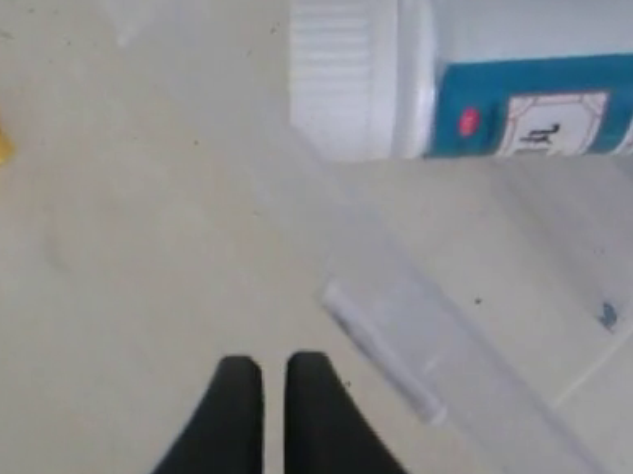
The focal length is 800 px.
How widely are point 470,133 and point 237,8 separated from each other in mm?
212

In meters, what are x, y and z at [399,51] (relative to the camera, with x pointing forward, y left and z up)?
(0.134, -0.014, 0.031)

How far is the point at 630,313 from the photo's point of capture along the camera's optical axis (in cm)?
32.4

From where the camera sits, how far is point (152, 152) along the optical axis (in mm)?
315

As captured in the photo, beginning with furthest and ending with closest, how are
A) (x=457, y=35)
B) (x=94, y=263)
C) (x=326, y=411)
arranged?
1. (x=94, y=263)
2. (x=457, y=35)
3. (x=326, y=411)

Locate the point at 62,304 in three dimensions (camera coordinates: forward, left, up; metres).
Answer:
(0.302, 0.096, -0.026)

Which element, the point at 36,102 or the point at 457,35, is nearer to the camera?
the point at 457,35

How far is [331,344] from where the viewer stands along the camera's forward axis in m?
0.311

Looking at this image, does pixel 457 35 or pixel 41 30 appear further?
pixel 41 30

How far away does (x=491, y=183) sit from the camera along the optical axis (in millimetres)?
328

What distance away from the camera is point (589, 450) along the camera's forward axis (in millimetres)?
315

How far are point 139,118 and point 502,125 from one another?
8.18 inches

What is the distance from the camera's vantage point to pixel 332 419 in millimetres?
97

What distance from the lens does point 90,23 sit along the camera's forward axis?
32.0 cm

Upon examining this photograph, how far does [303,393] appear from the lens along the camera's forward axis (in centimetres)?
10.3

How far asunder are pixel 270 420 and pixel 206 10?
253 mm

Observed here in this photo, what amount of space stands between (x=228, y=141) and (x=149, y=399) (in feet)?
0.339

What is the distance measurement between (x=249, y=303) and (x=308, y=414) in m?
0.213

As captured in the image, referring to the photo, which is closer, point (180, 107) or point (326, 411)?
point (326, 411)

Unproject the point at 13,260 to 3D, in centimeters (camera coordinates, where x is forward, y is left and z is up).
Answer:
(30.2, 11.5, -0.9)

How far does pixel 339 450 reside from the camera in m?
0.090

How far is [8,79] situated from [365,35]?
0.222 meters

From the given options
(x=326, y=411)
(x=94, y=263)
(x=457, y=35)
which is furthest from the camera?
(x=94, y=263)
